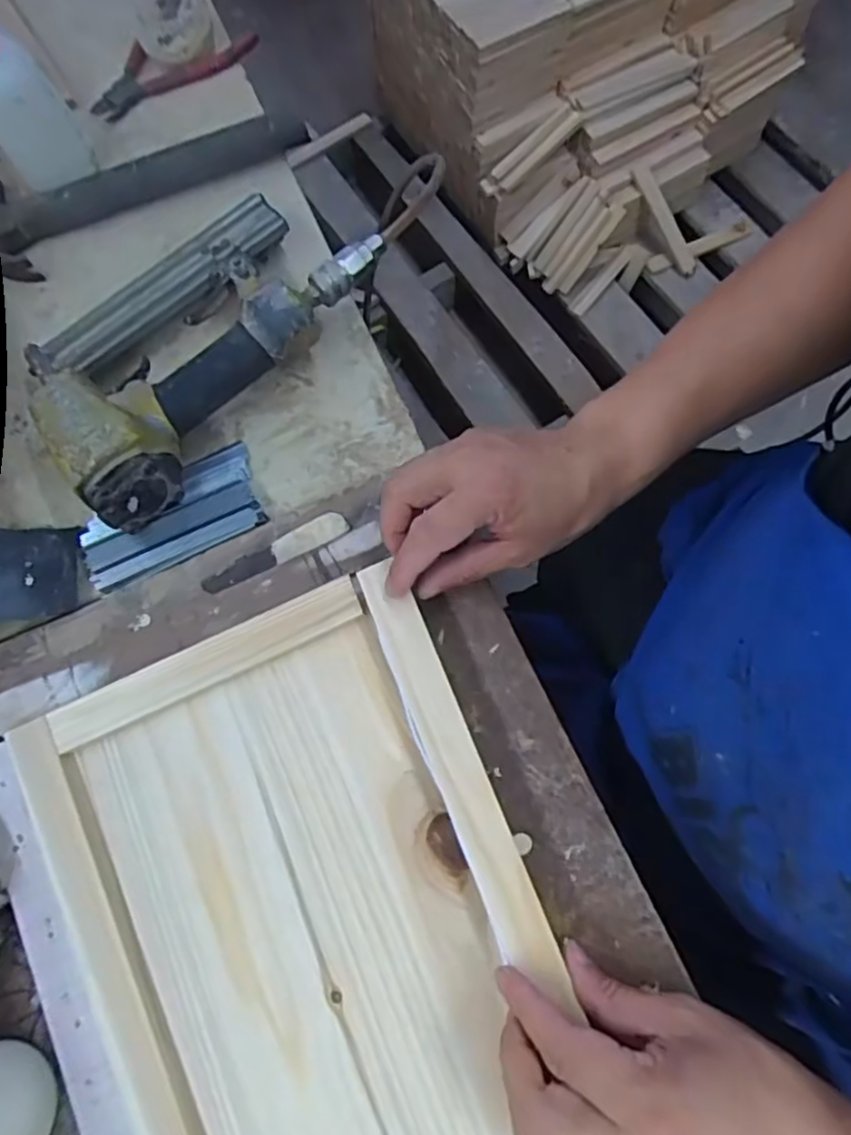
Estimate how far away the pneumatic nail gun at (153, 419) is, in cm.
46.8
